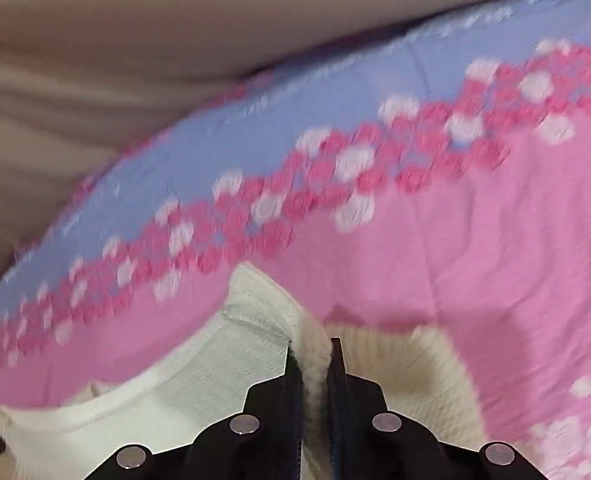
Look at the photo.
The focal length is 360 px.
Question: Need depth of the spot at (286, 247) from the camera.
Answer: Its depth is about 12.0 in.

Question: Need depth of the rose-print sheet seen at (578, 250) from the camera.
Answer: Its depth is about 7.5 in.

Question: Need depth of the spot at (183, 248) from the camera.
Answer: Its depth is about 14.6 in.

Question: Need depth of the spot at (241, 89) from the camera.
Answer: Its depth is about 21.3 in.

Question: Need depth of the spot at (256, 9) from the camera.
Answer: Its depth is about 15.1 in.

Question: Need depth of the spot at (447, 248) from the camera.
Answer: Its depth is about 9.4 in.

